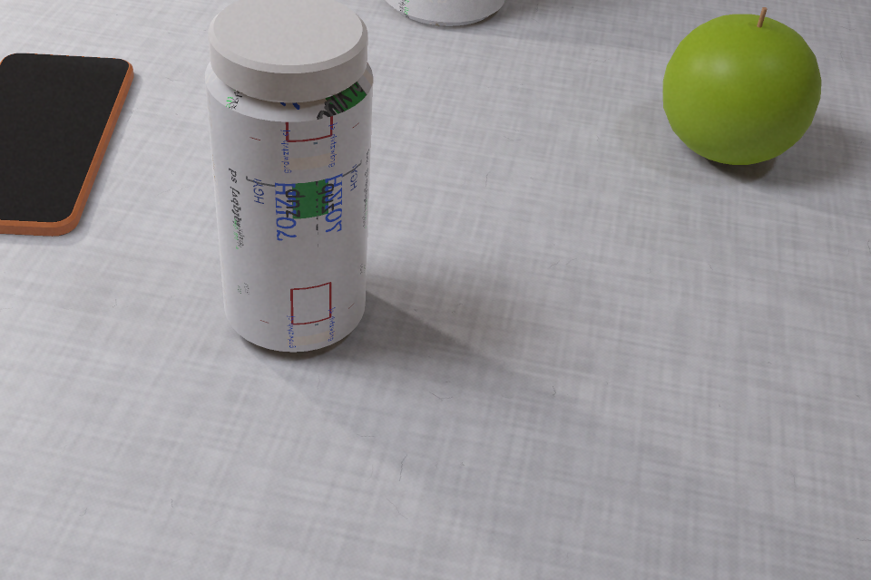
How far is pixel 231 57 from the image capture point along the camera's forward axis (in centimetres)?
37.2

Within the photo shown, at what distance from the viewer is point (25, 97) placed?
57.8 cm

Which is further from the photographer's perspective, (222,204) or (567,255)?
(567,255)

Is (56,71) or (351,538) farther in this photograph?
(56,71)

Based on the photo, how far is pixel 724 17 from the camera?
1.858 ft

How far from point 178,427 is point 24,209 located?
0.500 feet

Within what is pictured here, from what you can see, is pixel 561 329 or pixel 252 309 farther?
pixel 561 329

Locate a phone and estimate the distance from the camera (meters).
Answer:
(54, 136), 0.554 meters

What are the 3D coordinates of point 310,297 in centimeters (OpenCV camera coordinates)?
(-5.0, 0.3, 43.8)

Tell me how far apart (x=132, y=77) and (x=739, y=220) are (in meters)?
0.341

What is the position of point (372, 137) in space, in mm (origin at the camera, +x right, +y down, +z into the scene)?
(-34, -83, 588)

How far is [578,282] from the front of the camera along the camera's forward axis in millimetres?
511

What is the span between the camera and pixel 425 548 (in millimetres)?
396

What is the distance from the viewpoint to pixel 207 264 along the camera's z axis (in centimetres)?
50.3

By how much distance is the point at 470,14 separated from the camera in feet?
2.217

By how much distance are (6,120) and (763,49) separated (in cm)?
38.8

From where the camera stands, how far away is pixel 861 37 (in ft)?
2.332

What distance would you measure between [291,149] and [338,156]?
19 mm
